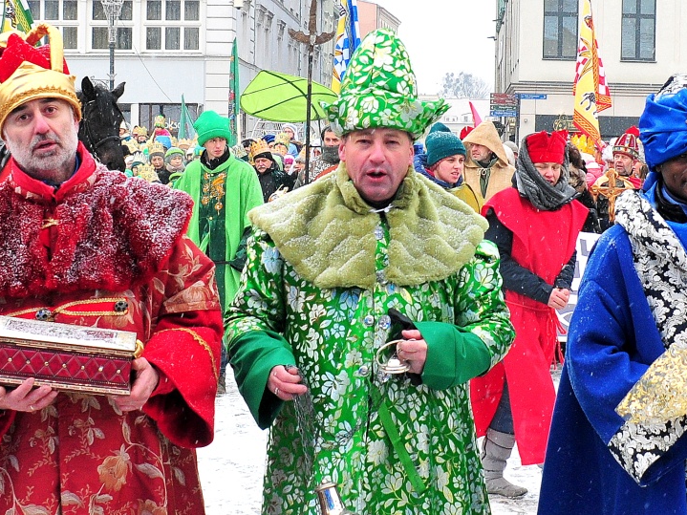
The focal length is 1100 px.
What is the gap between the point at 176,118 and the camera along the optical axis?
41205 mm

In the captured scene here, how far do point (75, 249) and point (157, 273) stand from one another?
23 cm

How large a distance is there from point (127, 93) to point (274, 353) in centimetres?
3966

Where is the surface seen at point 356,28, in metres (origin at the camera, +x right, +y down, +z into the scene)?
(0.16, -2.72, 13.08)

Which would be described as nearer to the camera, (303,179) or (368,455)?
(368,455)

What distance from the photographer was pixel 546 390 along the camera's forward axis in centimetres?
542

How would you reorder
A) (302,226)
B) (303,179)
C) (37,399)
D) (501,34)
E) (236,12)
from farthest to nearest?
1. (501,34)
2. (236,12)
3. (303,179)
4. (302,226)
5. (37,399)

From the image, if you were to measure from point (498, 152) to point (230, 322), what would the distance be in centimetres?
581

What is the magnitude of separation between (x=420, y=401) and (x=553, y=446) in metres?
0.56

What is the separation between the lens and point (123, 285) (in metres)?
2.81

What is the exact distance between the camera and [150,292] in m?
2.94

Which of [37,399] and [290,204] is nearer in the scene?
[37,399]

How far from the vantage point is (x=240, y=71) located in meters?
41.9

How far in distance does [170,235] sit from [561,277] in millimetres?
3142

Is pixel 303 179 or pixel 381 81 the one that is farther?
pixel 303 179

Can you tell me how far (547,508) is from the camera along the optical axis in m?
3.33

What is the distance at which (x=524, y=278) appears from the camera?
546 centimetres

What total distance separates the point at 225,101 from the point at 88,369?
127 ft

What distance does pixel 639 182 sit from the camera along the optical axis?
10.8 meters

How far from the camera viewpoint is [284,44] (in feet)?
171

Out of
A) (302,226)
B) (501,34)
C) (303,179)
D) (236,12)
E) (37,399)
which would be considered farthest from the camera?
(501,34)

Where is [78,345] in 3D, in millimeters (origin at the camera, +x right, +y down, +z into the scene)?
(-617, 205, 2579)

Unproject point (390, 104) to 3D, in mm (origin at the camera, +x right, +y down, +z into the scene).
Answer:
(127, -415, 2990)
